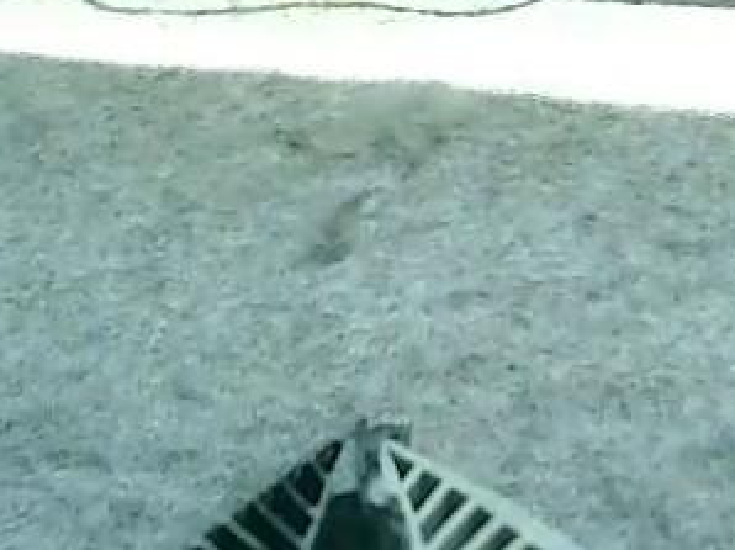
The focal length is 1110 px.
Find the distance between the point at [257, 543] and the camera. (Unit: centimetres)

11.0

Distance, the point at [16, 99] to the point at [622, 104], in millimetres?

180

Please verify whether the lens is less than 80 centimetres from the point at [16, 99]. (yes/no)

yes

